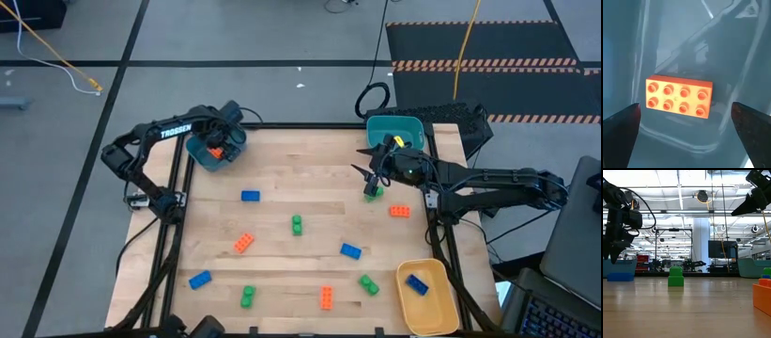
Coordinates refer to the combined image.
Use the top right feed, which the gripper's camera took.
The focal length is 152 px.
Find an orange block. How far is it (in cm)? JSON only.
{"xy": [679, 96], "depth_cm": 13.5}
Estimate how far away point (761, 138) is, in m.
0.075
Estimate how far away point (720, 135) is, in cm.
16.4
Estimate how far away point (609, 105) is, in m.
0.149
